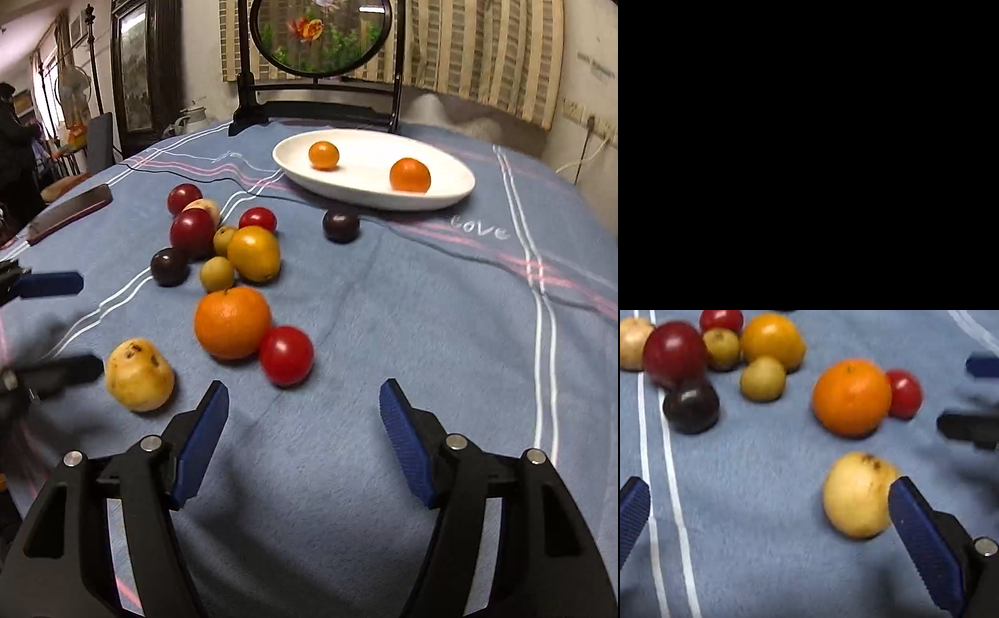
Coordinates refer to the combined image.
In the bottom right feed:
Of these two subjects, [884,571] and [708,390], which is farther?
[708,390]

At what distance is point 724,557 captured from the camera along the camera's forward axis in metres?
0.132

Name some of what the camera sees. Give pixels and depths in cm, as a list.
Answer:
- pale yellow fruit [858,495]: 13.1 cm

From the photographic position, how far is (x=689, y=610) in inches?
4.51

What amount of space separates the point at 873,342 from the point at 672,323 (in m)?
0.153

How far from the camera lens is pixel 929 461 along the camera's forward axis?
0.183m

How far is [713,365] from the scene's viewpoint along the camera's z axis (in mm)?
193

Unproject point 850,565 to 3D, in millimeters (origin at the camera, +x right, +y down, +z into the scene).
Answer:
(19, 45, 139)

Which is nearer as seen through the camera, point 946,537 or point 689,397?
point 946,537

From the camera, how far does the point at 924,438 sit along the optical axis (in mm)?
193

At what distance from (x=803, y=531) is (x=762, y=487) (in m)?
0.030

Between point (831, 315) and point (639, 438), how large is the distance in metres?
0.186

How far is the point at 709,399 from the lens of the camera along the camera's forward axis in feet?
0.529

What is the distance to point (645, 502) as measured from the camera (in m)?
0.107

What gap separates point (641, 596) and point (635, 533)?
0.119 feet

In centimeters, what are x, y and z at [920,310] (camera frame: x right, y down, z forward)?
(11.5, -14.5, 28.3)

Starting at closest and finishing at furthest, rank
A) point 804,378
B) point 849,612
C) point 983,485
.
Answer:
point 849,612, point 983,485, point 804,378

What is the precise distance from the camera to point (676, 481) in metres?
0.150
